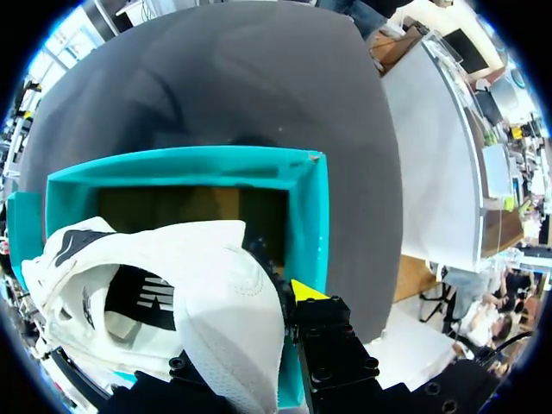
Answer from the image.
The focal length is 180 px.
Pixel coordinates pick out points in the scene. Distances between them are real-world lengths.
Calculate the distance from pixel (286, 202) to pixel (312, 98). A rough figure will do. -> 0.20 metres
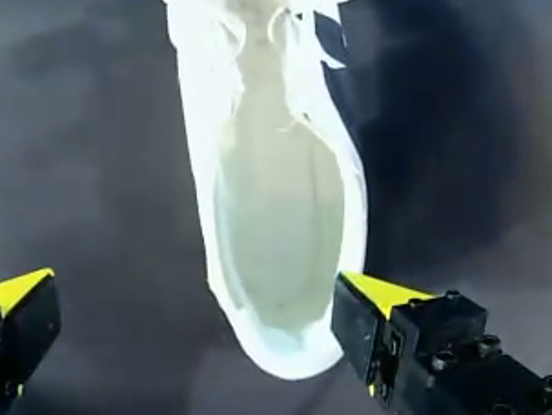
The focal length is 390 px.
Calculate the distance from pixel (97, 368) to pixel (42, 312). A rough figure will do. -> 0.22 metres
